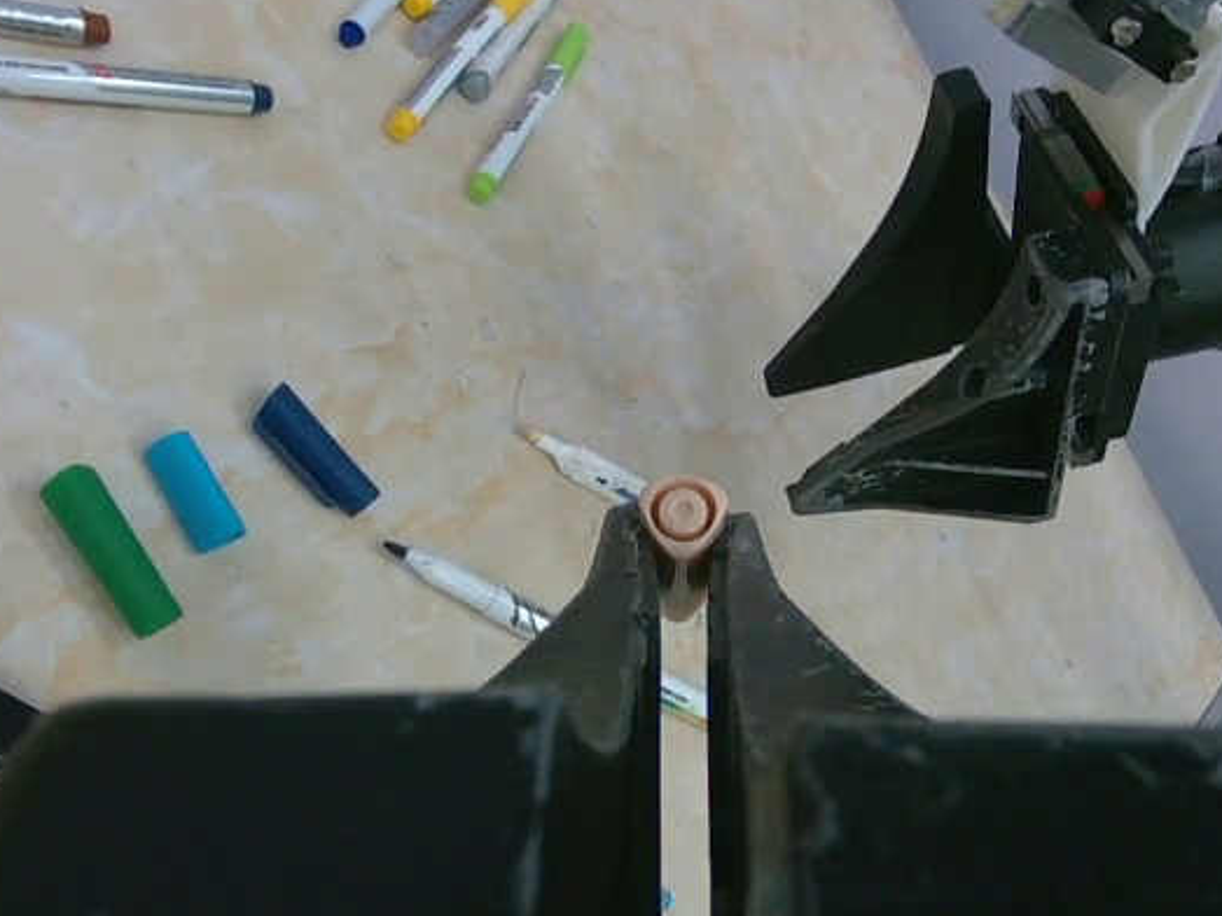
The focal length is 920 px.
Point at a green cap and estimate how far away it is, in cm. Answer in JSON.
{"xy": [75, 496], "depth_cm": 20.5}
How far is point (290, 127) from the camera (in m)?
0.31
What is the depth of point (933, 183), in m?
0.27
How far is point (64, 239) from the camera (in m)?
0.24
